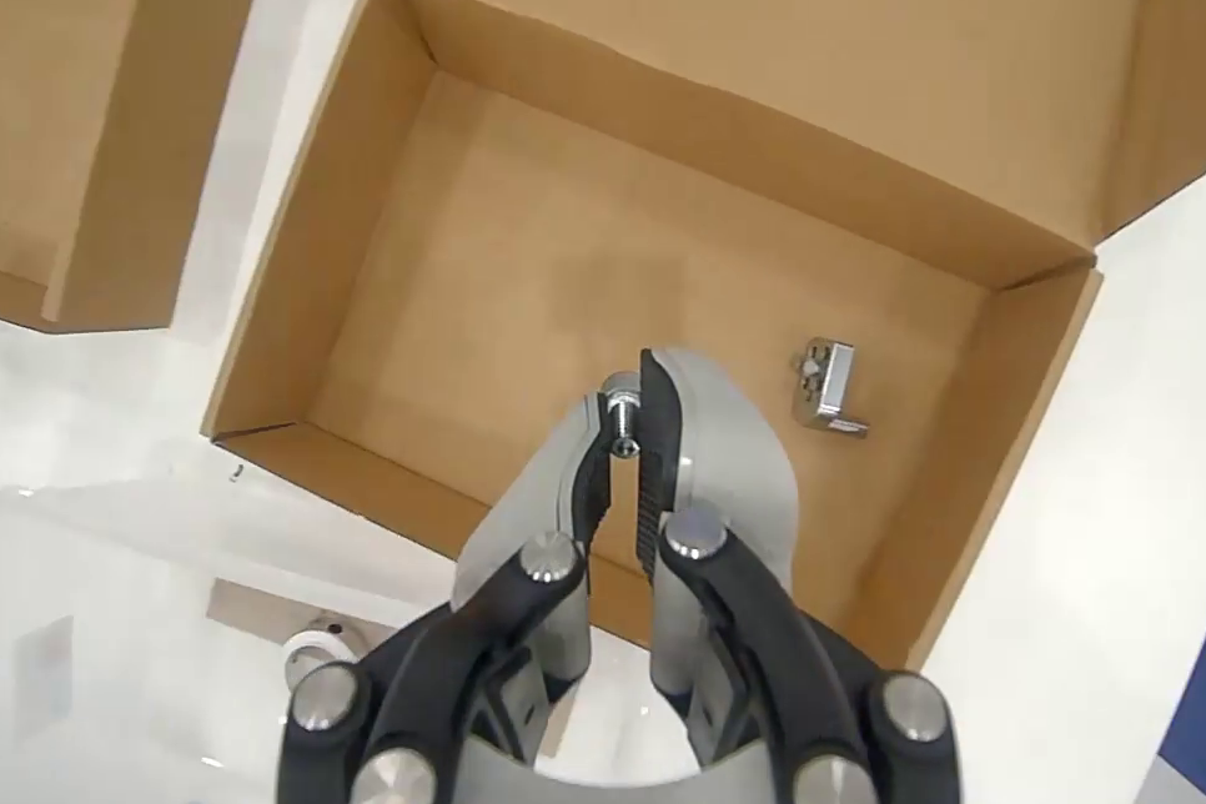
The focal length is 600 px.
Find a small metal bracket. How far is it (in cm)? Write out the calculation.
Position in the image: (829, 390)
Edge pixels: (832, 340), (832, 431)
Size in the image = 431 − 340 = 91 px
True size ≈ 4.2 cm
Distance = focal length × true size ÷ size in the image = 600 × 4.2 ÷ 91 = 27.7 cm
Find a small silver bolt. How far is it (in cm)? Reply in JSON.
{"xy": [617, 410], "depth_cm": 12.5}
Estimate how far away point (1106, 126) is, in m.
0.236
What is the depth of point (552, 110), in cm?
29.5
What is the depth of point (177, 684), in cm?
33.7
